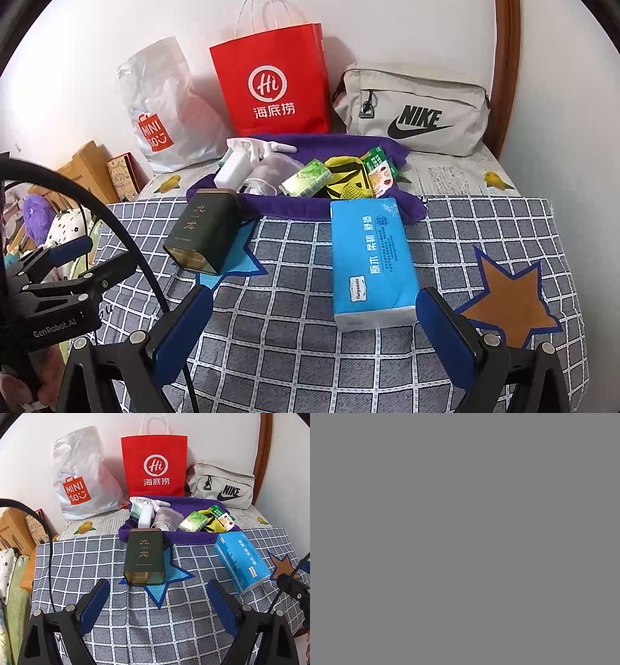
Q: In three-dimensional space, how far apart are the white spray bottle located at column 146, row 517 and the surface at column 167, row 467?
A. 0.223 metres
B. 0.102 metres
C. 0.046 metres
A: A
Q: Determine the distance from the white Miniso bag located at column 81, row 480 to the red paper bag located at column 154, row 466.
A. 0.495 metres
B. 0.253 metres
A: B
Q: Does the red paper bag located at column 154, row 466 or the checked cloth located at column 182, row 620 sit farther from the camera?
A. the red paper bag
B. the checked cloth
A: A
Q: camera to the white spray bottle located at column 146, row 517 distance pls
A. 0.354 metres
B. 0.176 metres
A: A
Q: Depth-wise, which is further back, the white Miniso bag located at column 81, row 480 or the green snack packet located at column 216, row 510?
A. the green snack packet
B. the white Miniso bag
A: A
